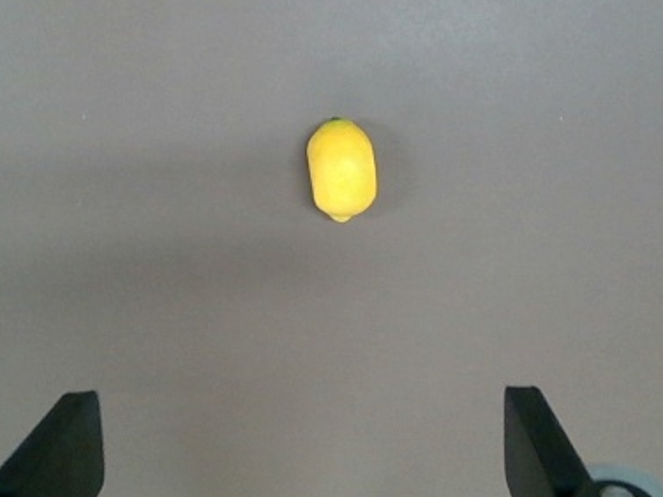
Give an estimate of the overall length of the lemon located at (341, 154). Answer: ~8.8 cm
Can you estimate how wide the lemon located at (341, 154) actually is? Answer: ~5.5 cm
